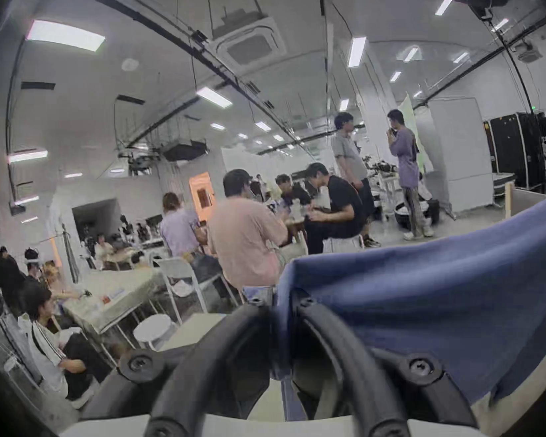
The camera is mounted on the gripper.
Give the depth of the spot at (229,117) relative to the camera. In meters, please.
about 6.578 meters
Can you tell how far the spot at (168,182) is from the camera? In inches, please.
about 256.5 inches
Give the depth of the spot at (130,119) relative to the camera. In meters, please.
about 5.055 meters
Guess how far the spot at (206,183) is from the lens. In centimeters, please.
about 668.2 centimeters
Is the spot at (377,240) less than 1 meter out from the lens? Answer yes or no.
no
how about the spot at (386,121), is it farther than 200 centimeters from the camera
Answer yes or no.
yes
